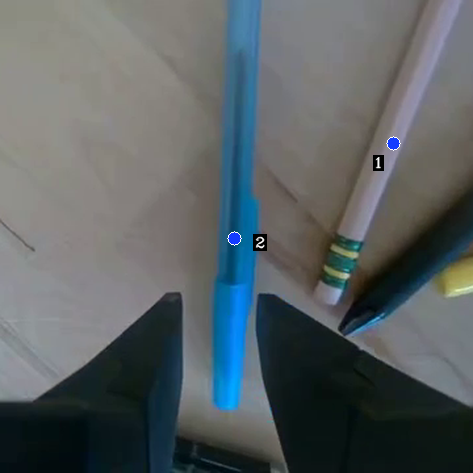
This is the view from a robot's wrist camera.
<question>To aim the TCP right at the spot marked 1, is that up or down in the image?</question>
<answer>up</answer>
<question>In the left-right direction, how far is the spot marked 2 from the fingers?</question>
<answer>right: 0.3 cm</answer>
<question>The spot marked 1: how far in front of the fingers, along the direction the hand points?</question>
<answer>1.8 cm</answer>
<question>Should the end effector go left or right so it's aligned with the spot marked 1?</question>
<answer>right</answer>
